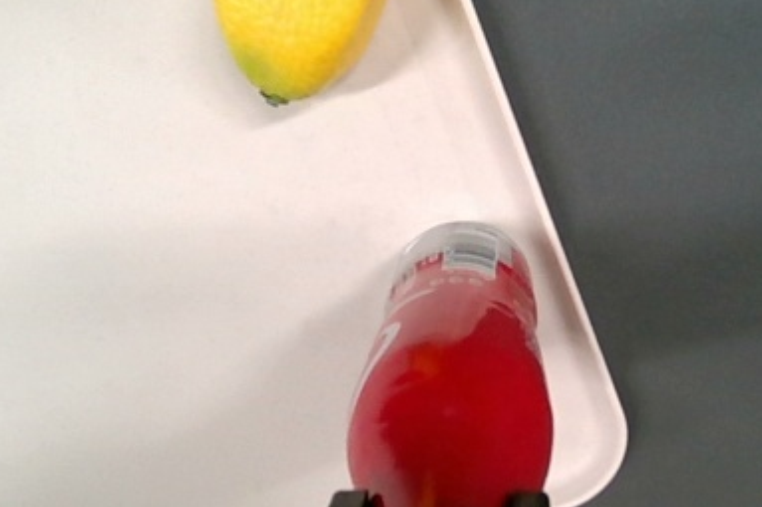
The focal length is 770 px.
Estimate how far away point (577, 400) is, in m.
0.305
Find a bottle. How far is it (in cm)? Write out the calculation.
Pixel: (450, 414)
Opposite edges: (354, 484), (541, 486)
Size in pixels = sqrt((541 - 354)^2 + (486 - 484)^2) = 187 px
True size: about 4.0 cm
Depth = focal length * true size / size in pixels = 770 * 4.0 / 187 = 16.5 cm
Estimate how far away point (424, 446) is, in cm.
15.8
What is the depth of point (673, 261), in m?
0.288
